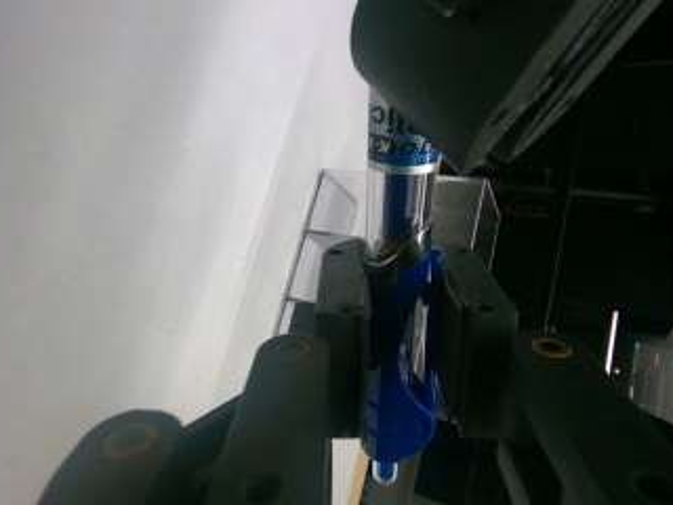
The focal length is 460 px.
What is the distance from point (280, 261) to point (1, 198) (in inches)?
5.63

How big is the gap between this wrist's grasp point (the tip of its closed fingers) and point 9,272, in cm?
11.5

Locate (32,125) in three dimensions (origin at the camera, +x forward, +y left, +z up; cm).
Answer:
(13.9, 9.1, 3.8)

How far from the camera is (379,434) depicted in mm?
88

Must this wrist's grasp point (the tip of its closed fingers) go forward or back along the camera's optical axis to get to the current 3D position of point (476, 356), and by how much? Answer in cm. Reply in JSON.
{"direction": "back", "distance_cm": 4.1}

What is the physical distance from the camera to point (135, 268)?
178mm

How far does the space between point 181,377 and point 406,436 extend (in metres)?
0.15

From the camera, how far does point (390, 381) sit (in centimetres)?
8.7

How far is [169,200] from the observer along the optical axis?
187 mm

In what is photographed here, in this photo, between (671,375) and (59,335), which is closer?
(59,335)

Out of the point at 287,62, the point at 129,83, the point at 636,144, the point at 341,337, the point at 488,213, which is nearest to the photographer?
the point at 341,337

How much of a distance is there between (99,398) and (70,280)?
0.05m

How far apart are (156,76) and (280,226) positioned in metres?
0.10

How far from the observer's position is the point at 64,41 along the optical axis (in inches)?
5.64

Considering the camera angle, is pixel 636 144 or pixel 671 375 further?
pixel 636 144

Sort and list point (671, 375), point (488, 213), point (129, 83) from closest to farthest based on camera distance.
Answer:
point (129, 83), point (488, 213), point (671, 375)

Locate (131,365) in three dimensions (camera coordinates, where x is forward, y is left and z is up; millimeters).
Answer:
(184, 81, -45)

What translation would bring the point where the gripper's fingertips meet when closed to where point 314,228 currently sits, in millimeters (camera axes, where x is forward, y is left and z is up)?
(163, 26, 21)

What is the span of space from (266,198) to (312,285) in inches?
2.34

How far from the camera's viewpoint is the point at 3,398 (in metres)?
0.14

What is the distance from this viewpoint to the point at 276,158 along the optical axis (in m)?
0.24

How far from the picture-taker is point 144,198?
17.7 cm

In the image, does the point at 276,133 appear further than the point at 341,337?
Yes

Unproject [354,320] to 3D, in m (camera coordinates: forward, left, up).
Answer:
(0.073, -0.003, -0.011)

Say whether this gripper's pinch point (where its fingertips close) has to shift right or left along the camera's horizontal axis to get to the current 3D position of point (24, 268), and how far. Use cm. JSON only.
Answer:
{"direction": "left", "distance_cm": 10.9}

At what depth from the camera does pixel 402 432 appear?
0.285 feet

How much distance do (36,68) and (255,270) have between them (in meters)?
0.13
